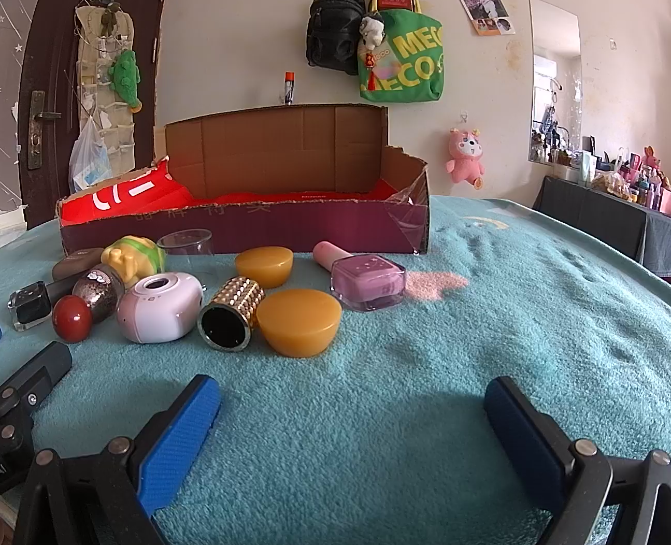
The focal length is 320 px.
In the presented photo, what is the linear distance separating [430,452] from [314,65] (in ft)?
4.38

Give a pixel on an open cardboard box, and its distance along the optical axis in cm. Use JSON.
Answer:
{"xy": [248, 227], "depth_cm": 23.4}

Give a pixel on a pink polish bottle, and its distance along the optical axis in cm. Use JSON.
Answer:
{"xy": [367, 282], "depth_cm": 16.7}

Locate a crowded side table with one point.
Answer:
(664, 209)

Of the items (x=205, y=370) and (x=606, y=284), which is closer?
(x=205, y=370)

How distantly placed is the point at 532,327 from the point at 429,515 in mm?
118

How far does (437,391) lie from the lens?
10.9 cm

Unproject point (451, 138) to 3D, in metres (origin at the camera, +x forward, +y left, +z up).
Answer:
(1.156, -0.466, 0.557)

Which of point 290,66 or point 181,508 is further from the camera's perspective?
point 290,66

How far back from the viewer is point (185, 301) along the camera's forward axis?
0.466 feet

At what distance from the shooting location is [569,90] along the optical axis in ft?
3.32

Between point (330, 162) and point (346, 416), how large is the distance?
16.55 inches

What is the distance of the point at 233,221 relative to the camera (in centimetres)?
23.0

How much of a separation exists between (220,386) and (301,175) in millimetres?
405

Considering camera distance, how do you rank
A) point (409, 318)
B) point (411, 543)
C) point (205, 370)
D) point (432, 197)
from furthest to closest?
point (432, 197) > point (409, 318) > point (205, 370) > point (411, 543)

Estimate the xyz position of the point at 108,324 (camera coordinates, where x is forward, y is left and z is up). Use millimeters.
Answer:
(149, 133, -28)

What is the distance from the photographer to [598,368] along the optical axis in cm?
10.7

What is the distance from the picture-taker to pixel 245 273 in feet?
0.61

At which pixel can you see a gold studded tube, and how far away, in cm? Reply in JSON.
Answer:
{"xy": [232, 312], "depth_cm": 13.2}

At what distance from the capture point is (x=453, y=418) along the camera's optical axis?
96mm

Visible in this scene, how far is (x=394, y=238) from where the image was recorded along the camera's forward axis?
0.787 ft
